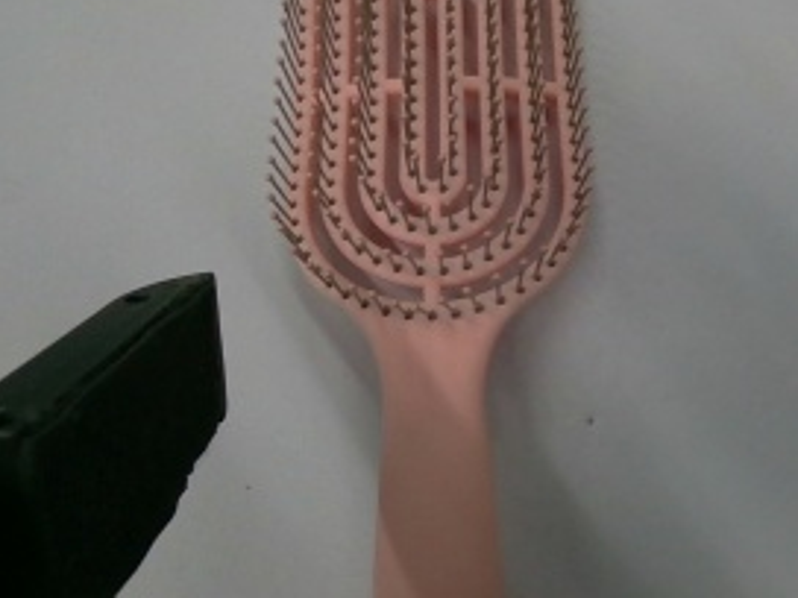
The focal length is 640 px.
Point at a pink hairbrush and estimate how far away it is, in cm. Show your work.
Pixel: (432, 156)
Edge pixels: (294, 246), (573, 246)
Span in pixels = 573 - 294 = 279 px
True span ≈ 6.3 cm
Distance = focal length · true span / span in pixels = 640 · 6.3 / 279 = 14.5 cm
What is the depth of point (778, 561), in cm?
13.4
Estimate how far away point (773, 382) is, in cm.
14.4
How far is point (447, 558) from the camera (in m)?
0.116
